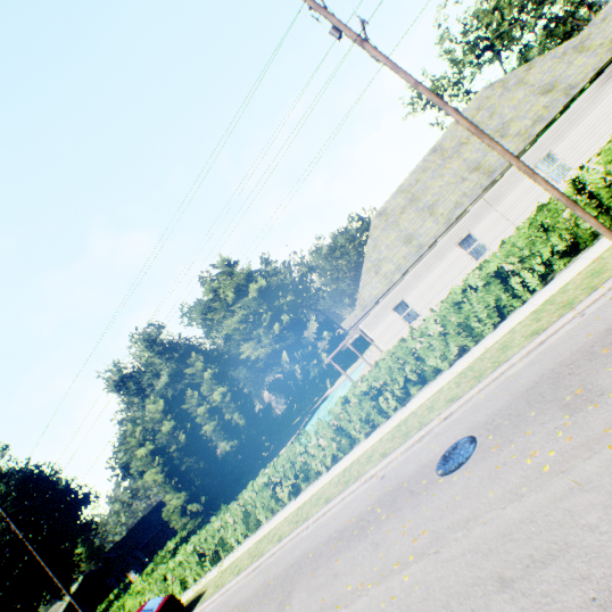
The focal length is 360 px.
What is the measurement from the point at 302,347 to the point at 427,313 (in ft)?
104

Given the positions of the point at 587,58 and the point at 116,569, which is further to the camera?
the point at 116,569

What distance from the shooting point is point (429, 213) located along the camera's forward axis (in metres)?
22.1

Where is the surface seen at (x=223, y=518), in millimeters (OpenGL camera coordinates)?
(-4013, -10267, -17072)

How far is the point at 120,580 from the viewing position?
178ft

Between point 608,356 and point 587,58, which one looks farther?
point 587,58

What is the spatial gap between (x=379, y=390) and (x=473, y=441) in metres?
6.83

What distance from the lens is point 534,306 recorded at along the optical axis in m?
10.8

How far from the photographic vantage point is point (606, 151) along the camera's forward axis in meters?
10.6

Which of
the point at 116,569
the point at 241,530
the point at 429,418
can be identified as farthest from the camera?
the point at 116,569

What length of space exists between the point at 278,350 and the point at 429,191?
107ft

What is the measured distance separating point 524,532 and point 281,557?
9.09 metres

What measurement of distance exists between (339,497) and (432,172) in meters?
20.2

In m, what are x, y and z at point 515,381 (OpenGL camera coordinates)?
(4.66, -1.70, -8.30)

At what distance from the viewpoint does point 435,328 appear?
1257 cm

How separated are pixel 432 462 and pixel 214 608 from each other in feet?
35.1

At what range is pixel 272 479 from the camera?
15663mm

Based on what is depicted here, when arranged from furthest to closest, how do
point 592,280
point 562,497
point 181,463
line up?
point 181,463
point 592,280
point 562,497

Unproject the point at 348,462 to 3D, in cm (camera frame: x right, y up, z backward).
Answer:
(155, -581, -1338)

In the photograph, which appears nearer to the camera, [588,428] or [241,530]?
[588,428]

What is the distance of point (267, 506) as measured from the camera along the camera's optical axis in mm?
16905

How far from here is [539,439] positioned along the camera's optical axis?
602 centimetres

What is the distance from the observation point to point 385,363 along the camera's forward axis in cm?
1355
